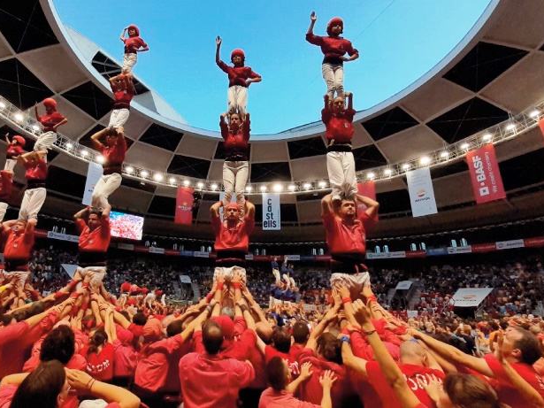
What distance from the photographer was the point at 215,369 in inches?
84.6

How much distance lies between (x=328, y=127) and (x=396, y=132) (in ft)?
50.2

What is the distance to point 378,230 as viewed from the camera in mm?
26084

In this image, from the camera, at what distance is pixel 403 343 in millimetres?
2174

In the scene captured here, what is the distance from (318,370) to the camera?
244 centimetres

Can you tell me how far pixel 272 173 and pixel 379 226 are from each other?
9.22 metres

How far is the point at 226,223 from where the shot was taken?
466 centimetres

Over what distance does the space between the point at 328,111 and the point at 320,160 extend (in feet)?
55.4

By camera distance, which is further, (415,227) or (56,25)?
(415,227)

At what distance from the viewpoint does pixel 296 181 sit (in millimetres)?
21843

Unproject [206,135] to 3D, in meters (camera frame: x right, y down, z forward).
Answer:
(-3.81, -3.91, 18.94)

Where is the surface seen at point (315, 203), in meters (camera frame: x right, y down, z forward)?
(2.95, -0.07, 24.79)

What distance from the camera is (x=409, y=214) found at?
24233 millimetres

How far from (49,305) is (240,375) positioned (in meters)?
3.35

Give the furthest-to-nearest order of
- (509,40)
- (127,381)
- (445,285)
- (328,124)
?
(445,285), (509,40), (328,124), (127,381)

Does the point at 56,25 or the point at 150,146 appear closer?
the point at 56,25

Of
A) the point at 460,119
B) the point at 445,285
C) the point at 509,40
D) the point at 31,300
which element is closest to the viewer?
the point at 31,300

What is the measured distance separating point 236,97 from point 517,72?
1411 centimetres

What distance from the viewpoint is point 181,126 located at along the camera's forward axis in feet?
60.0

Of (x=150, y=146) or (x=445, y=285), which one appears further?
(x=445, y=285)

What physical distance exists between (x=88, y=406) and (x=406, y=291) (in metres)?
25.1

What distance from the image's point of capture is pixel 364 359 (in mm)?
2282

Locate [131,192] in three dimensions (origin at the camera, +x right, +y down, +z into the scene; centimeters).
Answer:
(-997, -82, 2263)
